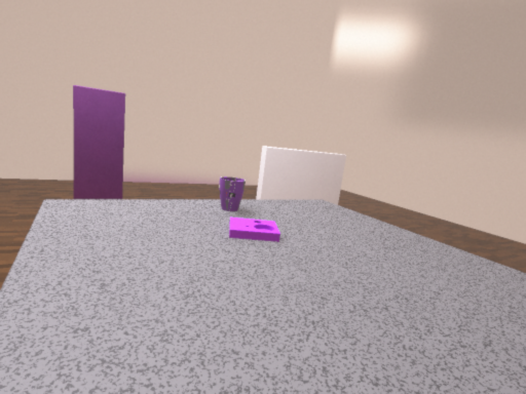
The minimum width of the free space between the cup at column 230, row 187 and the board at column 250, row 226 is 107 millimetres.
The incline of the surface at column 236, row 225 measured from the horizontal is 1°.
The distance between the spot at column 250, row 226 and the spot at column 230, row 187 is 170 millimetres.
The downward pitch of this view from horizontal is 11°.
